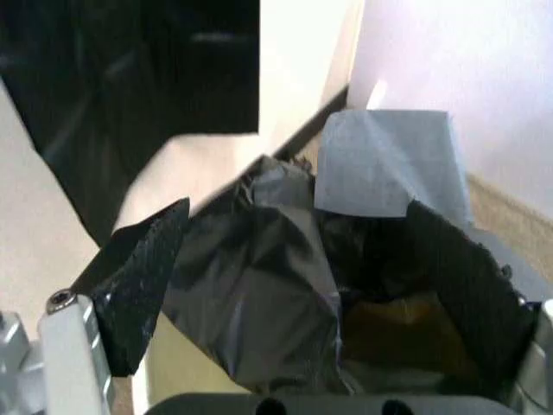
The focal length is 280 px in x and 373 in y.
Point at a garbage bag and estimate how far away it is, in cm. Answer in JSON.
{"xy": [106, 78], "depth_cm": 28.0}
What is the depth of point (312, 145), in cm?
77.1
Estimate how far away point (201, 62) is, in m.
0.36
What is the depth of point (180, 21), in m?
0.33
